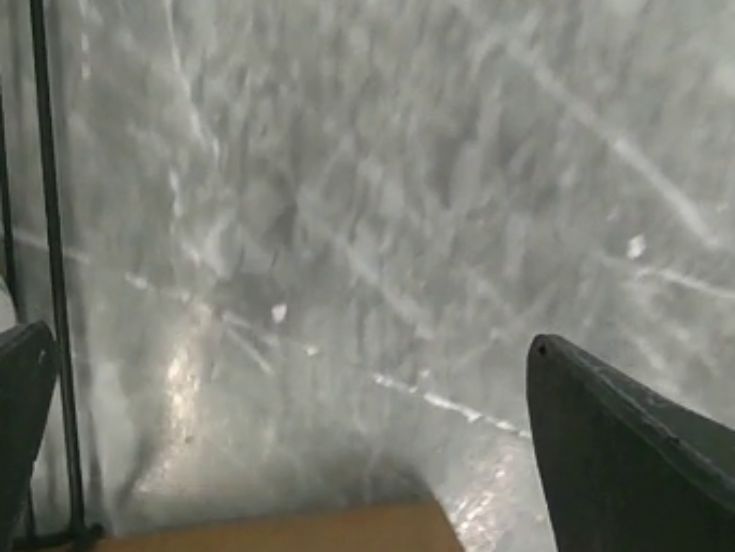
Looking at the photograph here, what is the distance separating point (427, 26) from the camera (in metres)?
0.333

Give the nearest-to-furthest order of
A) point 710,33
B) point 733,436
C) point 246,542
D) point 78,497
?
point 733,436 → point 246,542 → point 78,497 → point 710,33

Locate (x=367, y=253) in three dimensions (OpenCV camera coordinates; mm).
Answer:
(0, -9, 330)

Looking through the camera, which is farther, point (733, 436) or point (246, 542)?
point (246, 542)

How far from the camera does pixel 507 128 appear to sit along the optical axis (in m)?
0.335

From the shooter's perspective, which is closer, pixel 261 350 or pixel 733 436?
pixel 733 436

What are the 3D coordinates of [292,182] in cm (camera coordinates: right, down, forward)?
(-3.0, -3.7, 32.8)

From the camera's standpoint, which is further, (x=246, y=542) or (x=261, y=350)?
(x=261, y=350)

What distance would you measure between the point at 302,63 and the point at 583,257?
13.4 cm

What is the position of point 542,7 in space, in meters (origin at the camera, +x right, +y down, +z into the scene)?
(0.069, -0.107, 0.336)

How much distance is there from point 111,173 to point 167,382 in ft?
0.276

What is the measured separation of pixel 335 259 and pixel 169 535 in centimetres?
12.2

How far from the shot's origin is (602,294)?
0.337 metres

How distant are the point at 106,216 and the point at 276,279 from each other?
2.78 inches

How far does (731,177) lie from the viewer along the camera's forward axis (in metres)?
0.341

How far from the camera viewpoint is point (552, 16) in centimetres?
33.7

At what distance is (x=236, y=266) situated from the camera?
32.6 cm

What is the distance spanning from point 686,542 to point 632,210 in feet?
0.874

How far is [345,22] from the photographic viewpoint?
330mm

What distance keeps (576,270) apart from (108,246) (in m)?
0.183

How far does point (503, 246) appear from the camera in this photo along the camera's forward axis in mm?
334

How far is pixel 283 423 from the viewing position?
1.073 feet

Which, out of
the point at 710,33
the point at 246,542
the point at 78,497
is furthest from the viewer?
the point at 710,33
